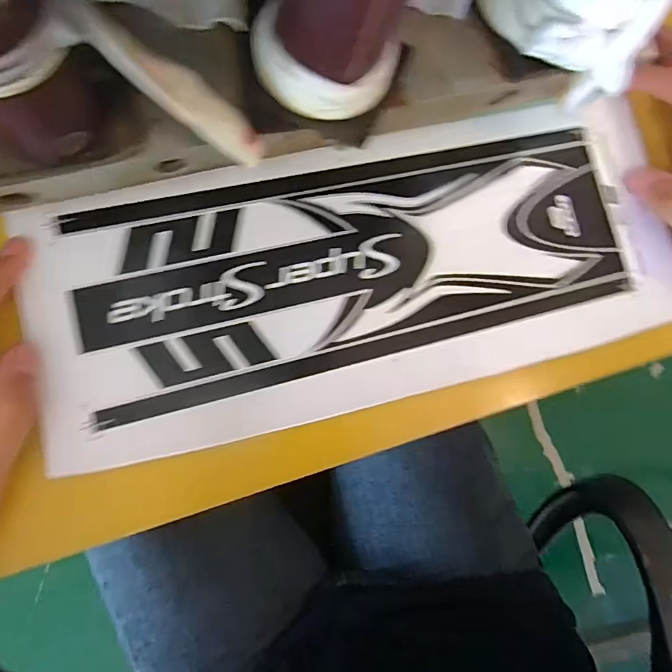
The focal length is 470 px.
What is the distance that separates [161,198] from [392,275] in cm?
11.5

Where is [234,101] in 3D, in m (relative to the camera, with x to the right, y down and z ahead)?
(-0.040, -0.092, 0.176)

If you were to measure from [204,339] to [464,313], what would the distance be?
0.410 feet

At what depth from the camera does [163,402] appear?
20.3cm

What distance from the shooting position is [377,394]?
0.731ft

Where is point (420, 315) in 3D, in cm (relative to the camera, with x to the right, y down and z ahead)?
(4.0, -1.1, 23.0)

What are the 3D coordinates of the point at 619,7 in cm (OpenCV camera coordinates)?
(10.1, -11.7, 16.6)

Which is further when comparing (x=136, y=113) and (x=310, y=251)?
(x=310, y=251)

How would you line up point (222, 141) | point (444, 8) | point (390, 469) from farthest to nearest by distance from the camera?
point (390, 469) > point (444, 8) > point (222, 141)

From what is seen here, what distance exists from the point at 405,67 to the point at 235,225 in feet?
0.32

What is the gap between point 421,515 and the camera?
0.43m

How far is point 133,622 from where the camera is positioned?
410 mm

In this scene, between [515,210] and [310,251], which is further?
[515,210]

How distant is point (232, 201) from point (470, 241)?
0.12 metres

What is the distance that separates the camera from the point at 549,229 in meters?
0.25

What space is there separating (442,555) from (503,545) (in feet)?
0.20

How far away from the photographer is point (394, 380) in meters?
0.22

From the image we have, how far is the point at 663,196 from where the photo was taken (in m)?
0.23

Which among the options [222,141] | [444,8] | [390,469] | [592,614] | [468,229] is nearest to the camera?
[222,141]

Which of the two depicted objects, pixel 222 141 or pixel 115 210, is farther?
pixel 115 210

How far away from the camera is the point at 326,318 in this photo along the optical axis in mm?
219

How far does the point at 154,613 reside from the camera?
408 millimetres

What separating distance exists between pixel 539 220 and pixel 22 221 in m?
0.25
